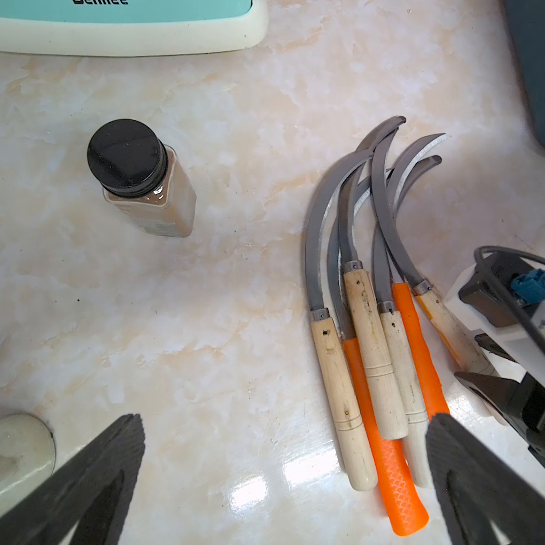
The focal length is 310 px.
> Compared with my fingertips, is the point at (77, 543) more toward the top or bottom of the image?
bottom
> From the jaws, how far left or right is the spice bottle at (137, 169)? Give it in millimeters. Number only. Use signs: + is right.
-84
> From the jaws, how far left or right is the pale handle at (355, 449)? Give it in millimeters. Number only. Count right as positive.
+58
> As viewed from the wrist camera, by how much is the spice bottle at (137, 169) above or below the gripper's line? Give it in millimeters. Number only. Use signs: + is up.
+52
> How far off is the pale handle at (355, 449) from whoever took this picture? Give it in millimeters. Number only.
238
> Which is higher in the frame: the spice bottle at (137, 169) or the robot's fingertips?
the spice bottle at (137, 169)
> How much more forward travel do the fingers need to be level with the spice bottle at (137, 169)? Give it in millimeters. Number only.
119
